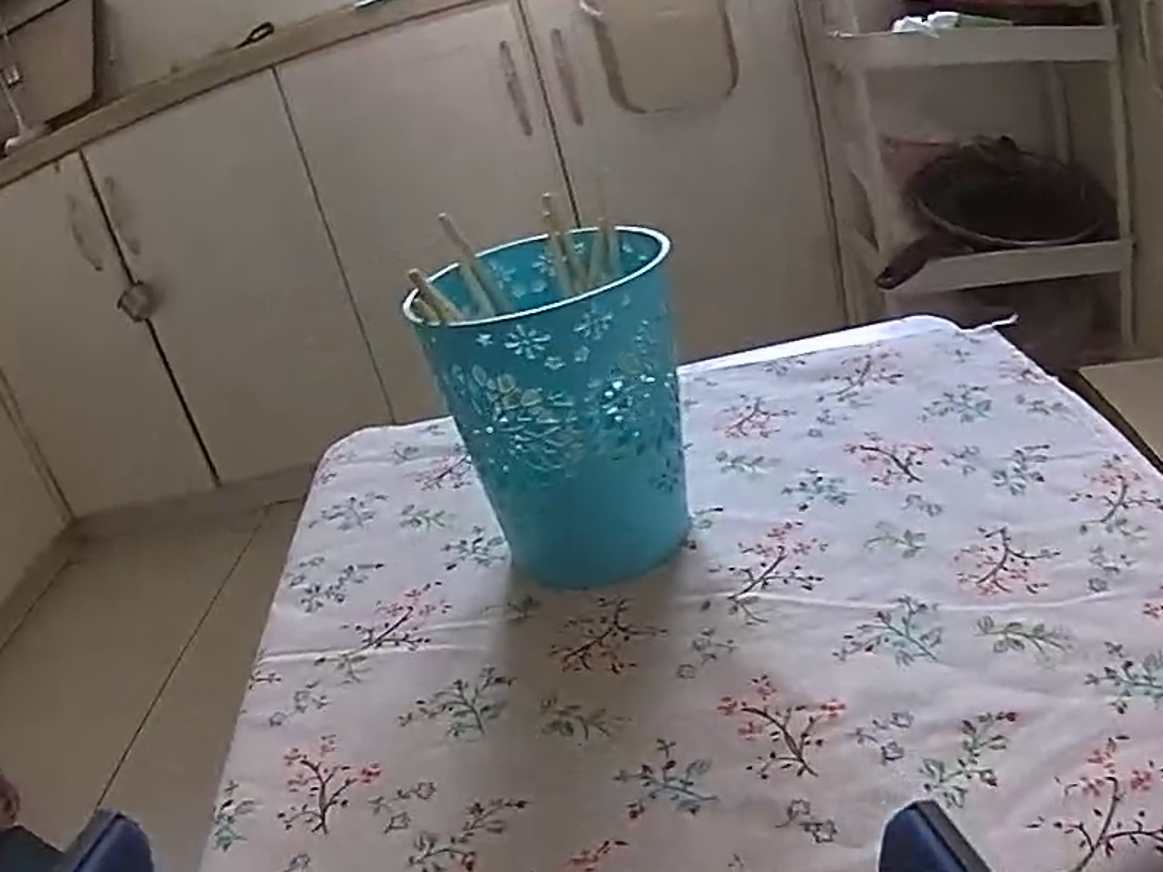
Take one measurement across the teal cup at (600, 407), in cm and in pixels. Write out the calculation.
True span ≈ 10.8 cm
Edge pixels: (456, 424), (679, 399)
Apparent span = √((679 - 456)² + (424 - 399)²) = 224 px
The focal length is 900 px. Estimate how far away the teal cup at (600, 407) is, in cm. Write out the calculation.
Distance from the camera = focal length · true span / apparent span = 900 · 10.8 / 224 = 43.4 cm
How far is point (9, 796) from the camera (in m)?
1.075
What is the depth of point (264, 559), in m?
1.461
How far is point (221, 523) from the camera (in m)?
1.609
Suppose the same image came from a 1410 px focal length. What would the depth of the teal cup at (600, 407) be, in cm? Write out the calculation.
Distance from the camera = focal length · true span / apparent span = 1410 · 10.8 / 224 = 68.0 cm
